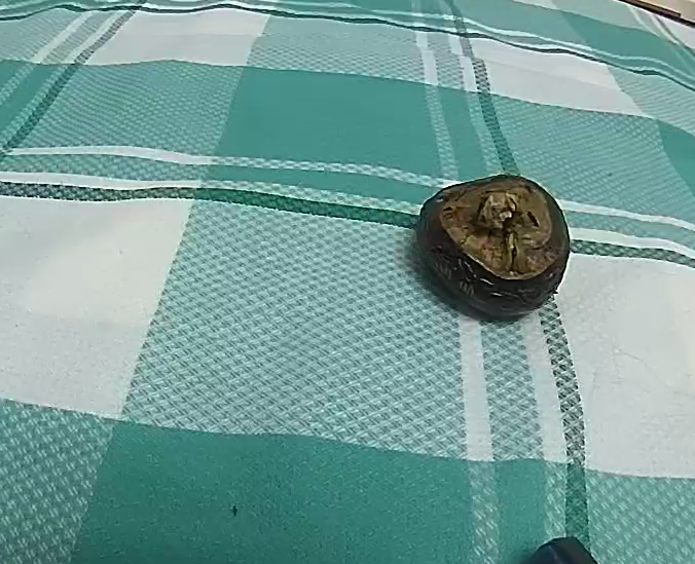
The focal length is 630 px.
| z offset the surface at (97, 7) from the dark fruit near (494, 247) | 162 mm. |
| estimated 3D distance, the surface at (599, 101) to the dark fruit near (494, 247) | 166 mm. |
| the surface at (318, 184) or the surface at (599, 101) nearer camera | The surface at (318, 184). |
| the surface at (430, 87) depth (from camera) | 255 mm. |
| the surface at (513, 135) depth | 231 mm. |
| measured depth of the surface at (417, 382) | 139 mm. |
| the surface at (522, 338) distance from viewpoint | 153 mm. |
